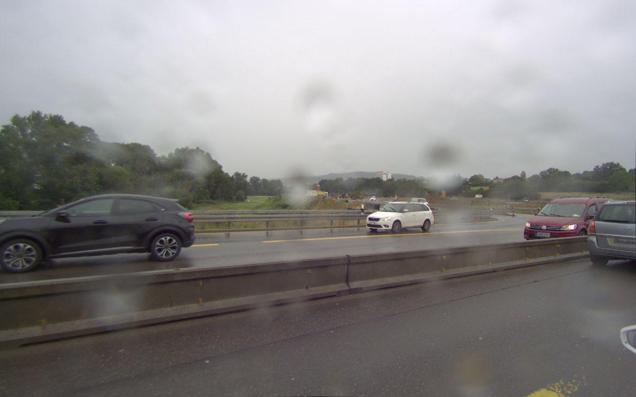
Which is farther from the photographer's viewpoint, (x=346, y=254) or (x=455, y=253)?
(x=455, y=253)

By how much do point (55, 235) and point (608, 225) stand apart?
11717mm

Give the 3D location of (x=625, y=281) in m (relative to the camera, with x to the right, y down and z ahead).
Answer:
(6.38, 1.61, 6.83)

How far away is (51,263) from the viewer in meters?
6.56

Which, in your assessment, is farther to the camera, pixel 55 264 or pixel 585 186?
pixel 585 186

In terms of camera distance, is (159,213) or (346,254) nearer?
(346,254)

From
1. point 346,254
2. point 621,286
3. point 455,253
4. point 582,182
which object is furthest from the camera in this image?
point 582,182

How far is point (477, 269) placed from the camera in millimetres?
7071

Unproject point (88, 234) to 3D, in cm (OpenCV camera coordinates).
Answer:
(-493, 68, 693)

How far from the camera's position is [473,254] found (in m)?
6.31

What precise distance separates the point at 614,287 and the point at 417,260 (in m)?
4.60

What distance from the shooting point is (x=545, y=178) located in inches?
478

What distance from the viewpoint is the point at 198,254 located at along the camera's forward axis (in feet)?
26.7

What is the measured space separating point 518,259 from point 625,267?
6.36ft

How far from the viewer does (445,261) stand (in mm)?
6361

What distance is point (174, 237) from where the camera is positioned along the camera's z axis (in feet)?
25.5

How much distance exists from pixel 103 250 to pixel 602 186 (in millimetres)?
11088

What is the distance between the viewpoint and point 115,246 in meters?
7.13

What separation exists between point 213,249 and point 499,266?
7131 millimetres

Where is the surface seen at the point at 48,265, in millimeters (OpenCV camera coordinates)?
(-5450, 1240, 6535)

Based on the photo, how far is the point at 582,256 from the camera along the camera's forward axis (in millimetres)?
7500

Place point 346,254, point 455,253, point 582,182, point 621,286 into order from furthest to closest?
point 582,182, point 621,286, point 455,253, point 346,254

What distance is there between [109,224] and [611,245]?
36.0 ft
